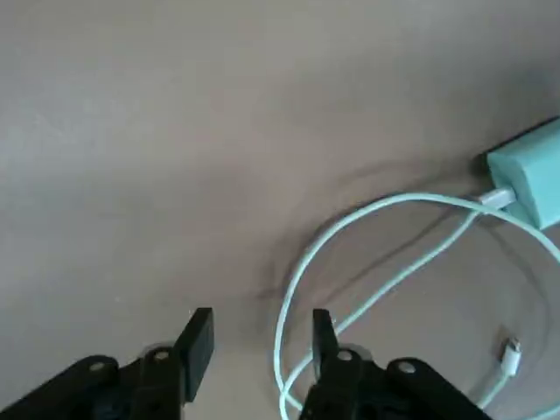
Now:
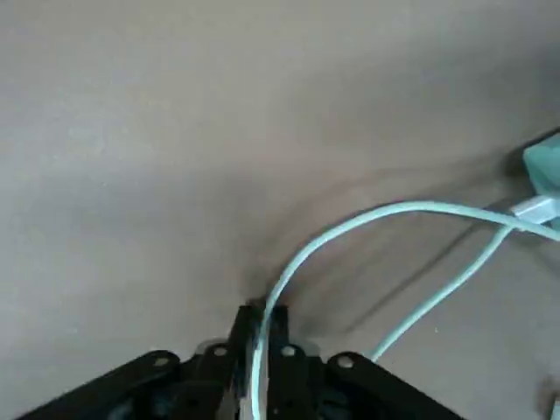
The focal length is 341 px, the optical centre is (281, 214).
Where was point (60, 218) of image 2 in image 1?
[110, 206]
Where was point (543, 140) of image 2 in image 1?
[501, 147]
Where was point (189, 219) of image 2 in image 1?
[225, 206]
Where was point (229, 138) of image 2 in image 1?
[263, 140]
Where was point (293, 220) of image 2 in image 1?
[312, 206]
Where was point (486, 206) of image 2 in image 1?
[459, 196]
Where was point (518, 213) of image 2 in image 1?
[483, 201]
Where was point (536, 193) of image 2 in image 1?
[495, 187]
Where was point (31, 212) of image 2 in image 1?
[83, 200]
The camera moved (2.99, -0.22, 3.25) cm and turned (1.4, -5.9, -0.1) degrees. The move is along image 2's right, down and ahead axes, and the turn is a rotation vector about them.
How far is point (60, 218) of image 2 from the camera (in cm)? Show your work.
In image 1: (110, 206)
Lens distortion: small
Corrected for the turn = (110, 206) rotated by (-1.4, 5.9, 0.1) degrees = (152, 214)
Shift in x = 152 − 60 = 92 px
Pixels from centre = 152 − 281 = -129 px
Depth = (focal length × move right − pixels from centre × move ahead) ÷ shift = (341 × 2.99 − (-129) × 3.25) ÷ 92 = (1019.59 − (-419.25)) ÷ 92 = 1438.84 ÷ 92 = 15.6 cm
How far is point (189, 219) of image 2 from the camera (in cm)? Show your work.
In image 1: (225, 206)
Lens distortion: small
Corrected for the turn = (225, 206) rotated by (-1.4, 5.9, 0.1) degrees = (261, 214)
Shift in x = 261 − 189 = 72 px
Pixels from centre = 261 − 281 = -20 px
Depth = (focal length × move right − pixels from centre × move ahead) ÷ shift = (341 × 2.99 − (-20) × 3.25) ÷ 72 = (1019.59 − (-65)) ÷ 72 = 1084.59 ÷ 72 = 15.1 cm
